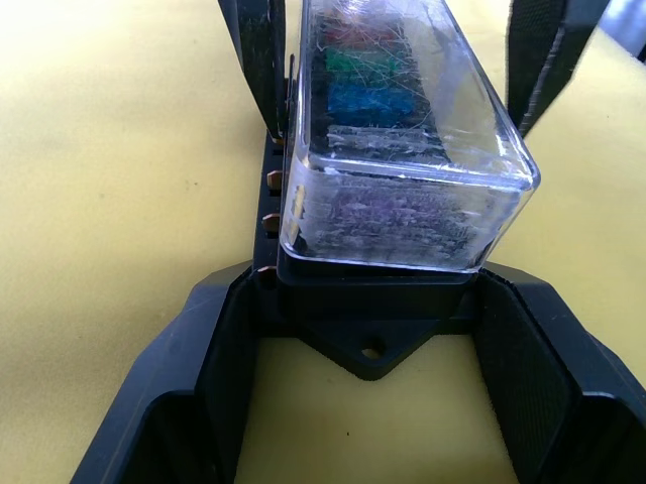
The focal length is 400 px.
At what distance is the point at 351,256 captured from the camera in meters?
0.075

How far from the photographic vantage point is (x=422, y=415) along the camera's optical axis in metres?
0.086

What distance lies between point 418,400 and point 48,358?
0.273ft

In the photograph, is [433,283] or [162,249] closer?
[433,283]

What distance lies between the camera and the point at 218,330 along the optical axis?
65 millimetres

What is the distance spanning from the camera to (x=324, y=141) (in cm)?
6.7

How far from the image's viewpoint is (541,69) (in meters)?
0.092

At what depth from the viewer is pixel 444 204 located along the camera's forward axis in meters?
0.067

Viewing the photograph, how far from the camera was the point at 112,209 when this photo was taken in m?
0.117

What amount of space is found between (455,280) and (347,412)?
37mm

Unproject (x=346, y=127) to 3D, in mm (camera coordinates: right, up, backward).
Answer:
(4, 20, -70)

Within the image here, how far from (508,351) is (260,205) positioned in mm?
64

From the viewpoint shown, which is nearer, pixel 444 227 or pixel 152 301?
pixel 444 227

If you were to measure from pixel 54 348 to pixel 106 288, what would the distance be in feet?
0.057

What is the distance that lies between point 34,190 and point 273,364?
95 millimetres

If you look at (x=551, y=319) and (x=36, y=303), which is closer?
(x=551, y=319)

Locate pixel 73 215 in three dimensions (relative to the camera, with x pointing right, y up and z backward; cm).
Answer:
(-7.3, 0.8, -11.6)

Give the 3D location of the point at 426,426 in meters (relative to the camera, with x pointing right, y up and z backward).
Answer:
(0.022, -0.040, -0.085)

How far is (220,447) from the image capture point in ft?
0.207

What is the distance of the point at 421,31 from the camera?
0.322 feet

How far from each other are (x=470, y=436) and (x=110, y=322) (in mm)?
85
